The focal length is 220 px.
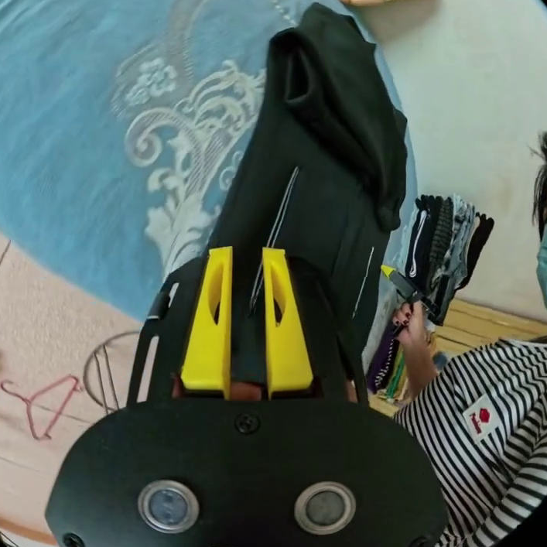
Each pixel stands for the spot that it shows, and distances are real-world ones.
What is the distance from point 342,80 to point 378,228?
1.521 feet

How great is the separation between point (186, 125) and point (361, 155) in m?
0.393

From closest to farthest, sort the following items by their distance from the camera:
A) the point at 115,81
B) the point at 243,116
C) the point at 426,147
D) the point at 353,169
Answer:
the point at 115,81 → the point at 243,116 → the point at 353,169 → the point at 426,147

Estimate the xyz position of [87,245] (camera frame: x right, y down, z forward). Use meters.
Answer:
(-0.186, -0.025, 0.165)

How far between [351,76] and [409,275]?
1040mm

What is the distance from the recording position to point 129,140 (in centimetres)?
16.8

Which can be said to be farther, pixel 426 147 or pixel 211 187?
pixel 426 147

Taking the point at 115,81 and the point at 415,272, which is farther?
the point at 415,272

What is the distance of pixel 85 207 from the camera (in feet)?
0.507

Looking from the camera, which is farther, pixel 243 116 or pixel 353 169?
pixel 353 169

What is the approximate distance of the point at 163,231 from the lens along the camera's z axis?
22.5 cm

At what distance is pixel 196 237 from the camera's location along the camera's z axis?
0.259 metres

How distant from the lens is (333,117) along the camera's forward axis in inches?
13.81

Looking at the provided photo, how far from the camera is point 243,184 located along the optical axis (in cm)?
30.5

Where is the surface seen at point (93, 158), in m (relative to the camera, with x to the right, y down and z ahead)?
(-0.175, -0.112, 0.147)

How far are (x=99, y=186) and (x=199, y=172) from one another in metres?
0.121

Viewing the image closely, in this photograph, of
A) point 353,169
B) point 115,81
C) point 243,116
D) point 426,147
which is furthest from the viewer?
point 426,147

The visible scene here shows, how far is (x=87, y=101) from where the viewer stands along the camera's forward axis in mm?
120

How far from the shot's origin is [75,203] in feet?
0.479

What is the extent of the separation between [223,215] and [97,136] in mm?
187

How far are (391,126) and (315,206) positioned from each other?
1.320 ft

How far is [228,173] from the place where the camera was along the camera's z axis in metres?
0.271

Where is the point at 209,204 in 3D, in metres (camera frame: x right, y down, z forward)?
(-0.082, -0.089, 0.262)
